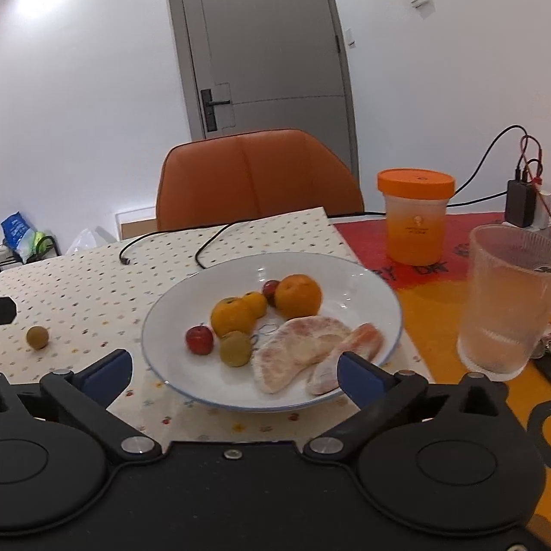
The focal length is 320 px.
Would the yellow-green fruit @ (236, 348) have to move leftward in the image to sit directly above or below the orange-lidded jar? Answer in JSON.

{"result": "no"}

Printed on a clear overhead transparency and flipped over, which side of the orange-lidded jar would the small red fruit @ (199, 339) show up on, right or left? Answer in JSON.

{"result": "right"}

If the yellow-brown fruit @ (37, 337) is tapped gently on its left side as the camera sees it, so it shifts a bit, are the small red fruit @ (199, 339) and the yellow-brown fruit @ (37, 337) closer together or further apart afterwards? Answer in JSON.

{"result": "closer together"}

